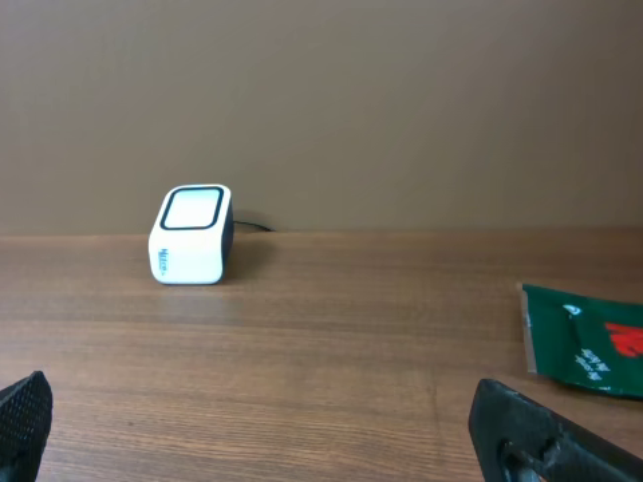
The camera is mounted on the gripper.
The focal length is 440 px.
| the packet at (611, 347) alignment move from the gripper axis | 28 cm right and 15 cm down |
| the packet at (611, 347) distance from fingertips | 38 cm |
